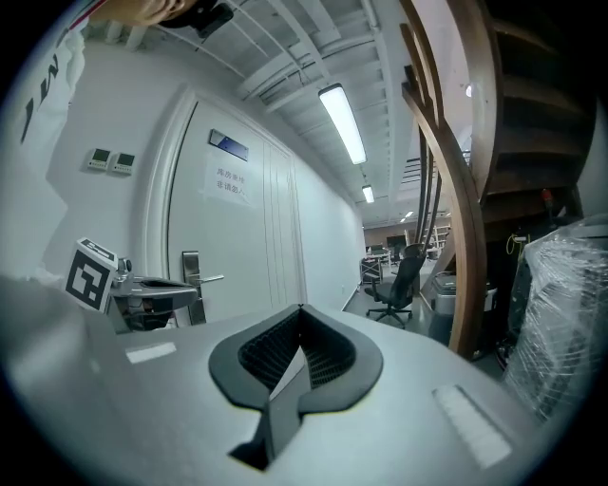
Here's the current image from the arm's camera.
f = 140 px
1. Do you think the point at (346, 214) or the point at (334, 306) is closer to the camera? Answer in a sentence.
The point at (334, 306) sits closer.
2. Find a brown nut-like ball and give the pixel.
I can't answer that: there isn't a brown nut-like ball in the photo.
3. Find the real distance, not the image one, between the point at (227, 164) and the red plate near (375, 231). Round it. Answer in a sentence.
The camera can't see the red plate from here.
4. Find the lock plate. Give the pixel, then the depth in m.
(193, 278), 0.5 metres
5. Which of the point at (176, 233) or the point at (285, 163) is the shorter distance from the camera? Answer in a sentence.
The point at (176, 233) is nearer the lens.
